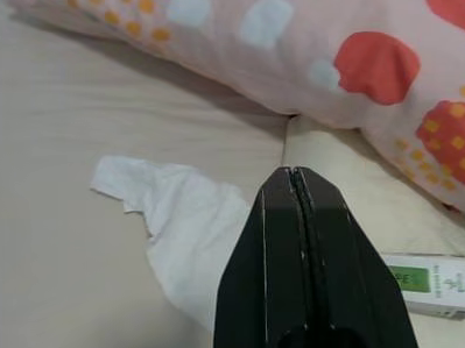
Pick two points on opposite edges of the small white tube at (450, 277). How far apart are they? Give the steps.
Actual size ~ 4.3 cm
Edge pixels: (449, 255), (454, 318)
Size in the image = sqrt((454 - 449)**2 + (318 - 255)**2) = 63 px
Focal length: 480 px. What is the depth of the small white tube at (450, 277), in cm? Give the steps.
Depth = focal length * actual size / size in the image = 480 * 4.3 / 63 = 32.8 cm
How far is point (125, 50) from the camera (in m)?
0.51
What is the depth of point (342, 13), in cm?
35.7
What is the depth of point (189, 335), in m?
0.35
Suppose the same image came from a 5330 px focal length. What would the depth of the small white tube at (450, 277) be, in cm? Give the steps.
Depth = focal length * actual size / size in the image = 5330 * 4.3 / 63 = 363.8 cm
